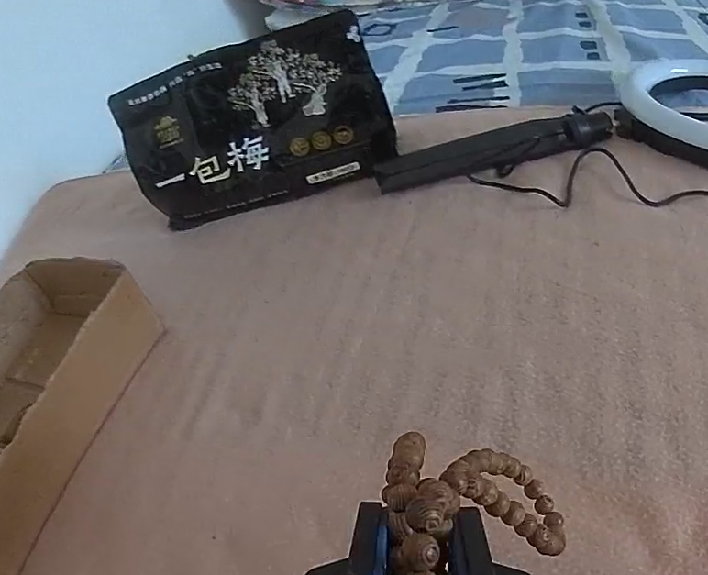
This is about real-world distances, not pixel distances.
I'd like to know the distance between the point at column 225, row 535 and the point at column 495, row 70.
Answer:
Best guess: 25.1 in.
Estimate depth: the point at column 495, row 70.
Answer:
Around 27.0 in.
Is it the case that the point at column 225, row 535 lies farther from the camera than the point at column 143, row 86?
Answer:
no
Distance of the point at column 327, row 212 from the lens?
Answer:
Its depth is about 18.8 in.
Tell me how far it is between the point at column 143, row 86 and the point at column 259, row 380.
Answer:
I get 11.7 in.
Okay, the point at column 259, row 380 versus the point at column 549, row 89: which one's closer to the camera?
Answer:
The nearer one is the point at column 259, row 380.
